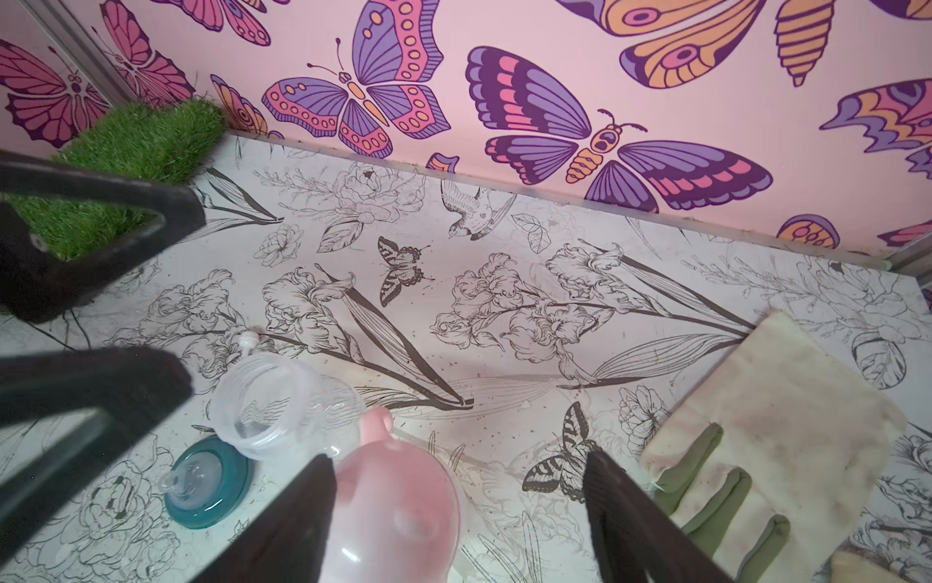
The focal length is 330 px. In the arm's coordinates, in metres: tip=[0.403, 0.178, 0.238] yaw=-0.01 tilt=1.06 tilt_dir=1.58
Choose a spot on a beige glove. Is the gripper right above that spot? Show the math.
Beige glove: at (810, 426)
Where the gripper would land: (468, 506)
Offset right in the image ≈ 0.312 m
Offset up in the image ≈ 0.059 m
Image right, in the arm's axes = (cos(yaw), sin(yaw)) = (cos(-0.01), sin(-0.01)) = (1.000, -0.010)
Image up, in the arm's axes = (-sin(yaw), cos(yaw)) = (0.010, 1.000)
Move = offset right · image right + offset up · image up = 0.312 · (1.000, -0.010) + 0.059 · (0.010, 1.000) = (0.313, 0.056) m
Goal = tip + move = (0.403, 0.178) + (0.313, 0.056) = (0.716, 0.234) m
Length of the move = √(0.313² + 0.056²) = 0.318 m
Lined up (within 0.02 m)? 0.318 ≥ 0.02, so no
